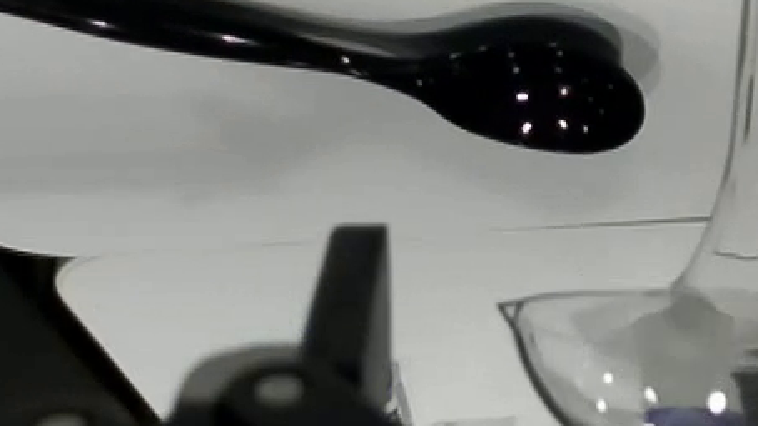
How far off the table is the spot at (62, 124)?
It's 0.0 cm up.
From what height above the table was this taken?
The camera is at 23.7 cm.
